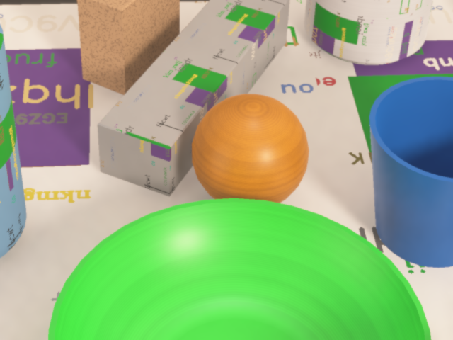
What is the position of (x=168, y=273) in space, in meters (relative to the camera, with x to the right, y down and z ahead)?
(-0.031, 0.054, 0.543)

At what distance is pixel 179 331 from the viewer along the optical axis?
0.531 meters

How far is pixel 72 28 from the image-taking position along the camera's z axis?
73.4 cm

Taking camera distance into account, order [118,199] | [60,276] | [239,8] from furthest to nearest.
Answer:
[239,8], [118,199], [60,276]

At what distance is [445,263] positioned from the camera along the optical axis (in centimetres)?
57.3

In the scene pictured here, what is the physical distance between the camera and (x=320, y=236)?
54.4 centimetres

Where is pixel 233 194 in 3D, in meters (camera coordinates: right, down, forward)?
(0.004, 0.013, 0.570)

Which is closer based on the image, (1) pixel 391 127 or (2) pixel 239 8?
(1) pixel 391 127

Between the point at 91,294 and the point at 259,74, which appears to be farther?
the point at 259,74

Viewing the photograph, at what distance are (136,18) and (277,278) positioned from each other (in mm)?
204

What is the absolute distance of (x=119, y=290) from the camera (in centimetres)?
52.7

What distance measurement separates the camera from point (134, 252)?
0.536m

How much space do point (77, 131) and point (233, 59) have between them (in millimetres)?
107

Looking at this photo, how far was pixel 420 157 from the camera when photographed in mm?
604

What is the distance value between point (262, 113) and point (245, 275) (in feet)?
0.290

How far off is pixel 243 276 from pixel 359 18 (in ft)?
0.722

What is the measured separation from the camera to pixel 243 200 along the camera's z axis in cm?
55.1
